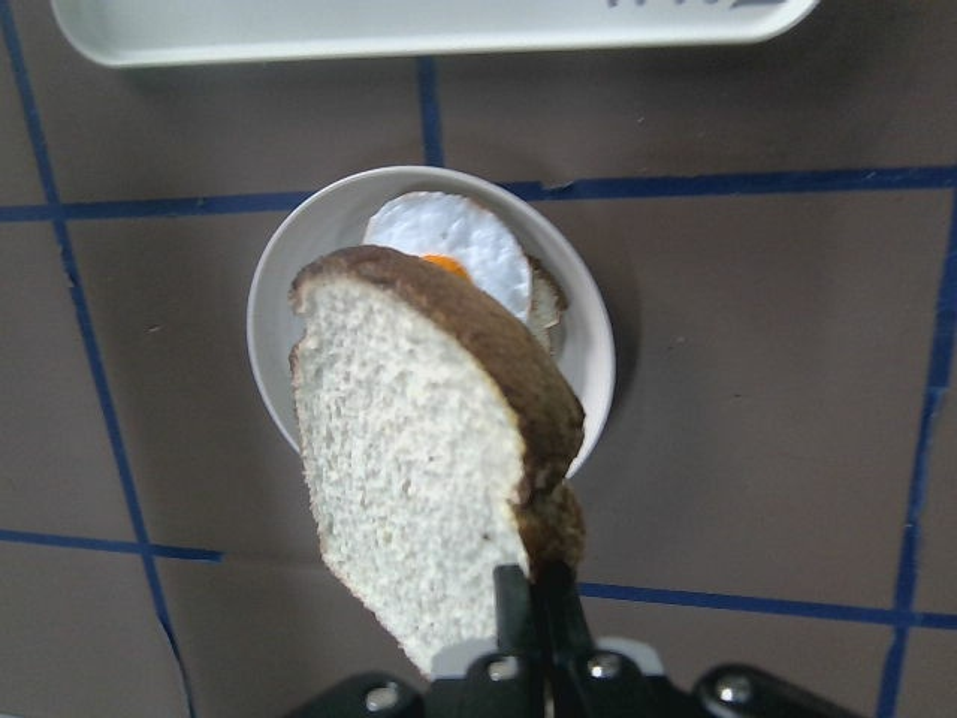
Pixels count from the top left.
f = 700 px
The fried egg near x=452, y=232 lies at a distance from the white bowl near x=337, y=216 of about 0.064 m.
